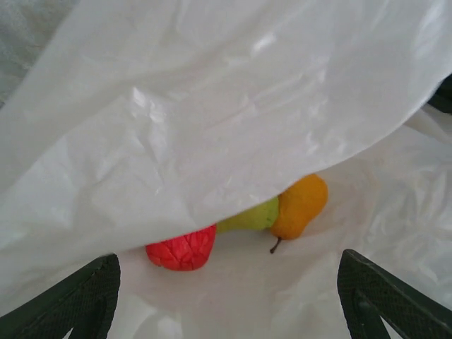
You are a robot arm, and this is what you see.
Suppose the red fruit near (x=186, y=252) gets towed away from the wrinkled green fruit near (x=258, y=218). Which side of the red fruit near (x=186, y=252) is at the front, right or left?
A) left
B) right
A) left
Nudge the wrinkled green fruit near (x=258, y=218) a little rightward in the picture: are the red fruit near (x=186, y=252) and the wrinkled green fruit near (x=258, y=218) then closer together or further apart?
A) closer together
B) further apart
B) further apart
